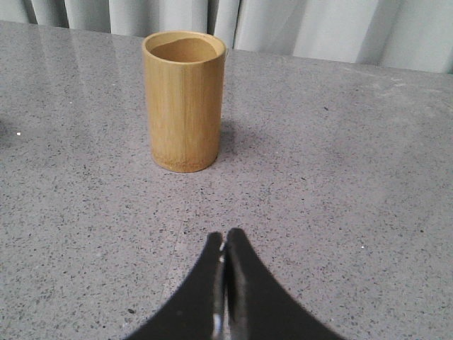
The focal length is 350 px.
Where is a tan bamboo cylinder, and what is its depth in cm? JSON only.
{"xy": [178, 95], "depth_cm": 32.6}
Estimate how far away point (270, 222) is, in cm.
34.1
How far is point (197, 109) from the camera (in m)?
0.34
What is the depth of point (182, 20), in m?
0.66
